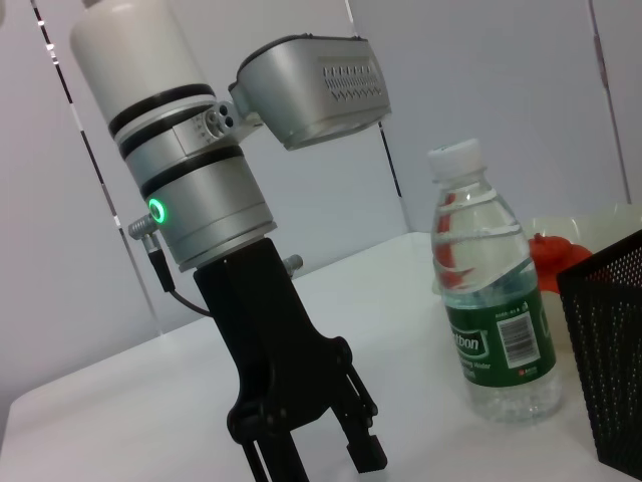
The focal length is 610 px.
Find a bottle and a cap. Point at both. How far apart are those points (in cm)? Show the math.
Bottle: pixel (485, 268), depth ≈ 36.2 cm
Cap: pixel (455, 160), depth ≈ 35.9 cm
Offset in the image plane ≈ 6.7 cm
Depth offset = 36.2 - 35.9 = 0.3 cm
Total distance = √(offset in the image plane² + depth offset²) = √(6.7² + 0.3²) = 6.7 cm
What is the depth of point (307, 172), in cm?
89.3
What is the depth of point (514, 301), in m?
0.365
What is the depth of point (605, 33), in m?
0.543
